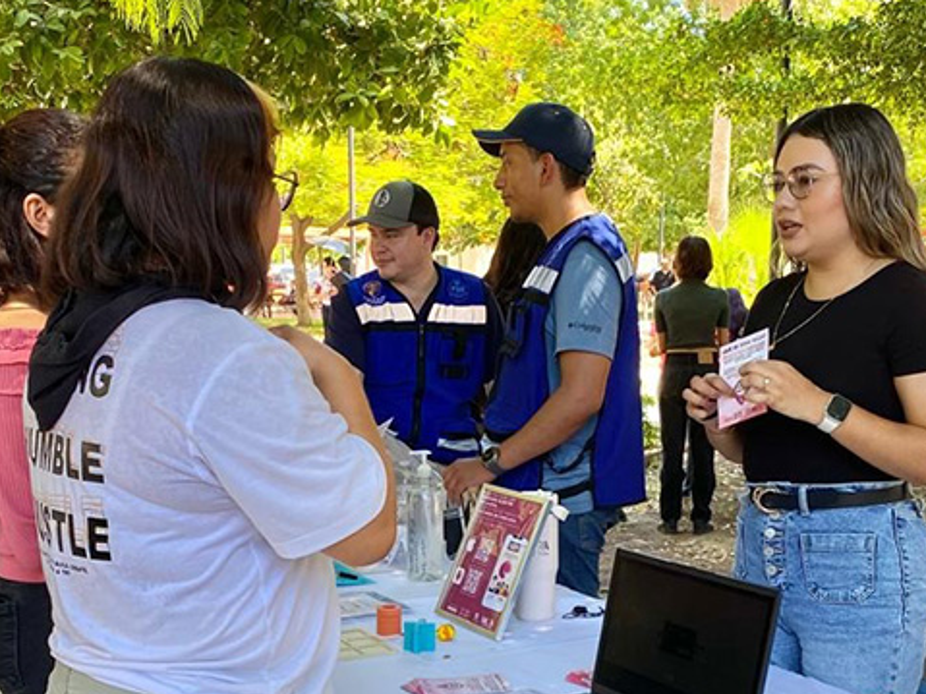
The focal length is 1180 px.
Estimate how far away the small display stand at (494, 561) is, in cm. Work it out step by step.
Opposite edges: (518, 491), (467, 628)
True size ≈ 31.4 cm
Size in the image = √((518 − 467)² + (628 − 491)²) = 146 px
Distance from the camera = focal length × true size ÷ size in the image = 1180 × 31.4 ÷ 146 = 253.8 cm
